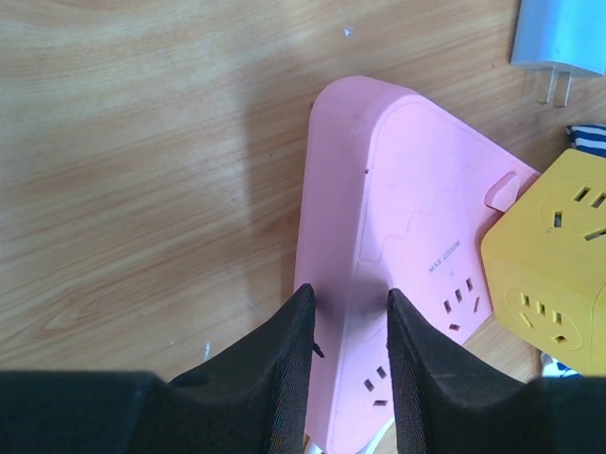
Is the yellow cube located at 604,247 farther left than the robot hand?
1. No 2. Yes
Answer: 1
is the robot's hand on the left or right of the power strip located at 414,184 in this shot?
1. right 2. left
Answer: 2
If the gripper moves 2 centimeters forward, will its fingertips overshoot the yellow cube located at 604,247?
1. Yes 2. No
Answer: 1
